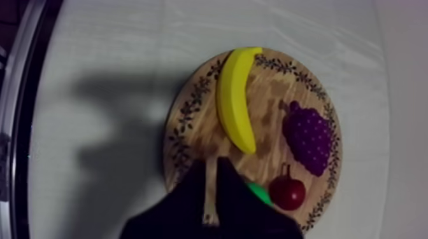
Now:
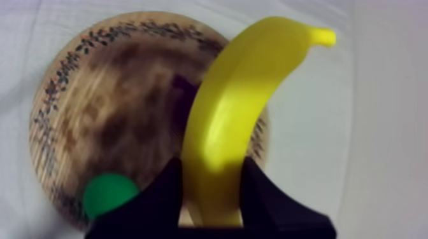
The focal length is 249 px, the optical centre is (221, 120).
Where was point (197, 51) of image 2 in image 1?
[295, 82]
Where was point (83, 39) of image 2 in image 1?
[211, 66]
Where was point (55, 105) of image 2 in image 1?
[189, 124]
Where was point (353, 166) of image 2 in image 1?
[390, 171]
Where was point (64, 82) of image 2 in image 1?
[197, 103]
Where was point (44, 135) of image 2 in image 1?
[178, 152]
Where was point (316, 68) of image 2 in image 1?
[363, 94]
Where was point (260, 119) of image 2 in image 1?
[335, 135]
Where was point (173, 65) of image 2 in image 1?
[279, 93]
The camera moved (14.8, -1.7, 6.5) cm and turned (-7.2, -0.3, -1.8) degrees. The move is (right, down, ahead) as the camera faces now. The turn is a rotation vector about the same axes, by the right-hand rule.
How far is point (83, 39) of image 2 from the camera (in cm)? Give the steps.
Match in image 1: (211, 66)
Lens distortion: too large to triangulate
Estimated depth ≈ 23.8 cm
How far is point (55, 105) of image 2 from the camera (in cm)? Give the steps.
Match in image 1: (189, 124)
Lens distortion: too large to triangulate
Estimated depth ≈ 23.1 cm
